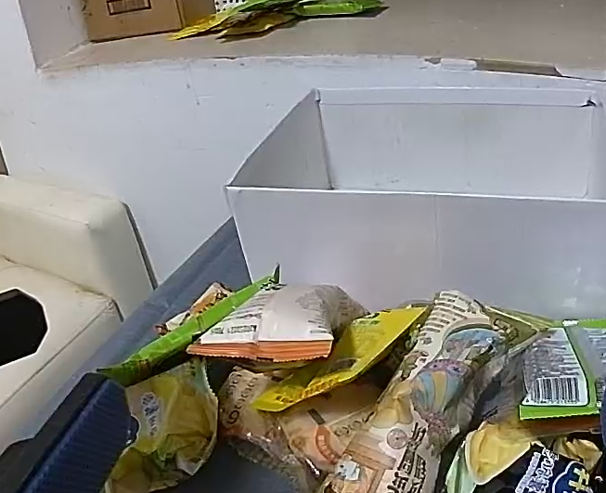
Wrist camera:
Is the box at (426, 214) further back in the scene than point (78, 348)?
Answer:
no
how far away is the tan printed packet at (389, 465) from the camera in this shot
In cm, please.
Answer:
28.4cm
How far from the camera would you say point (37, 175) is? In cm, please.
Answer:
111.0cm
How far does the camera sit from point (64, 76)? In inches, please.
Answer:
34.9in
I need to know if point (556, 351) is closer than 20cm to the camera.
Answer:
no
